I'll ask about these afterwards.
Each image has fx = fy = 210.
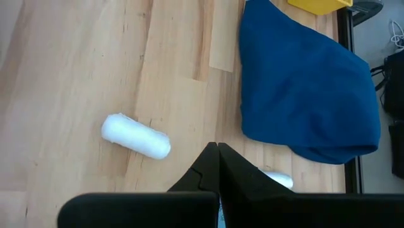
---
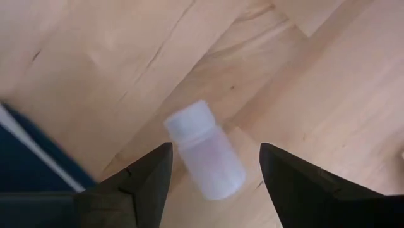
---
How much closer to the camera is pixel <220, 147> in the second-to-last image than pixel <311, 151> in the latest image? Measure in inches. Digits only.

1.6

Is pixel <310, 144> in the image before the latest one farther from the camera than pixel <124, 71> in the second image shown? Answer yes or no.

Yes.

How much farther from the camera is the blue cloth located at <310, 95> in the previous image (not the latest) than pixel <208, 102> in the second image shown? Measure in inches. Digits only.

6.0

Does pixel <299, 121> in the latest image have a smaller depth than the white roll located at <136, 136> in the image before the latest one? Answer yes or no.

Yes.

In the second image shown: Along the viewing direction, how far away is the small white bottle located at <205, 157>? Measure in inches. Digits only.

5.4

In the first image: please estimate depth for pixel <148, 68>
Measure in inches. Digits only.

10.5

